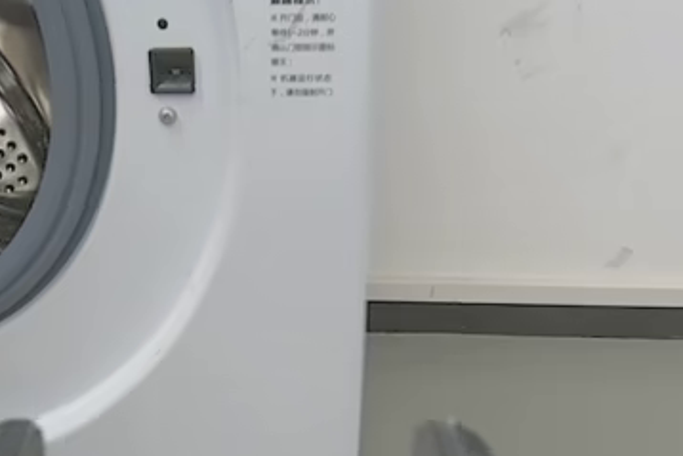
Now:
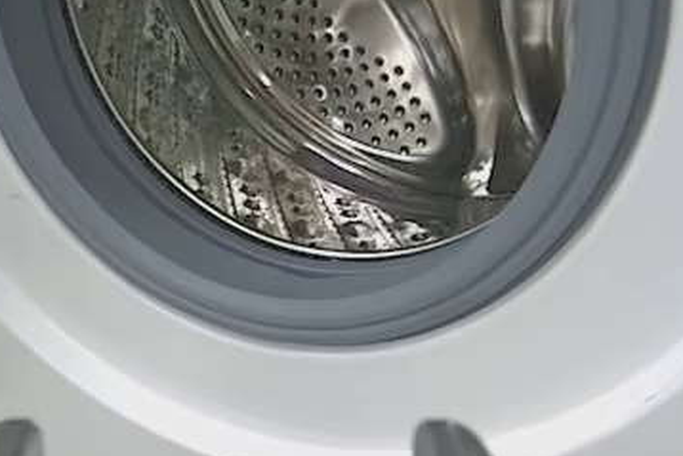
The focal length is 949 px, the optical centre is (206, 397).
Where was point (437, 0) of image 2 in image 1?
[12, 58]
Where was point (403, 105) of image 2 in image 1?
[2, 149]
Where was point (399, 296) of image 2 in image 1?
out of view
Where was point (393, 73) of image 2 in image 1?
out of view
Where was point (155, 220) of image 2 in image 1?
out of view
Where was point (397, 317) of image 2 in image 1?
out of view
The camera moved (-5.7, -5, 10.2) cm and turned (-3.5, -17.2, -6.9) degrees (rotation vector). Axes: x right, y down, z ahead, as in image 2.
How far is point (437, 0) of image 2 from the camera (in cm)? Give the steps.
Same point in image 1: (12, 58)
Lens distortion: small
Corrected for the turn = (12, 58) rotated by (3.5, 17.2, 6.9) degrees = (344, -10)
Shift in x = 344 - 437 = -93 px
Pixels from centre = 344 - 206 = 138 px
Depth = (focal length · move right - pixels from centre · move ahead) / shift = (949 · (-5.7) - 138 · 10.2) / (-93) = (-5409.3 - 1407.6) / (-93) = -6816.9 / (-93) = 73.3 cm
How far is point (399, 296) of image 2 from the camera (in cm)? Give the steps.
Same point in image 1: out of view, so can't triangulate
Estimated depth ≈ 46.5 cm
